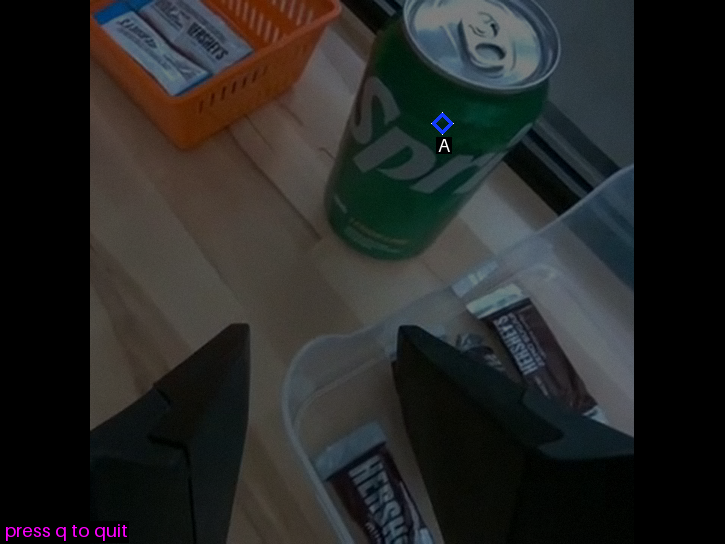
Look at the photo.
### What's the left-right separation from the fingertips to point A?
Right by 0.04 metres

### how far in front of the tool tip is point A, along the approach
0.07 metres

